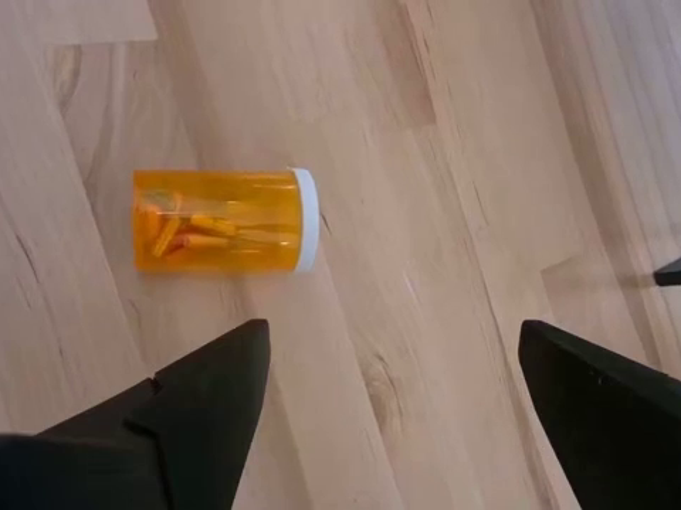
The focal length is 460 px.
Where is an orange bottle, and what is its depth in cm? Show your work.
Position in the image: (224, 220)
Edges: (132, 221), (319, 221)
Span in pixels = 319 - 132 = 187 px
Physical span ≈ 7.1 cm
Distance = focal length * physical span / span in pixels = 460 * 7.1 / 187 = 17.5 cm
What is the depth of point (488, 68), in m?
0.291
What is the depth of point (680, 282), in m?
0.331
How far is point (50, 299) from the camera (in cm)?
17.2
